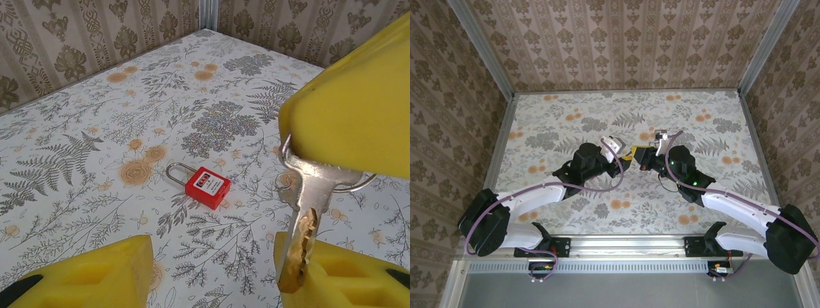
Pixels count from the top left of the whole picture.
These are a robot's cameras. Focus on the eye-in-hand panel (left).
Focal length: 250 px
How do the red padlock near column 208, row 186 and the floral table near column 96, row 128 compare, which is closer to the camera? The red padlock is closer to the camera.
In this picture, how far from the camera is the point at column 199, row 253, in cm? The point at column 199, row 253 sits about 27.1 cm away.
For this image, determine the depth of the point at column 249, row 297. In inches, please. That's 9.5 in.
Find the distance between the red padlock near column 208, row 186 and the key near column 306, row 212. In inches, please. Roughly 9.6 in in a straight line.
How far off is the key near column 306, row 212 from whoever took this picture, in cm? 6.6 cm from the camera.
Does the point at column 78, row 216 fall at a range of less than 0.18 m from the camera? no
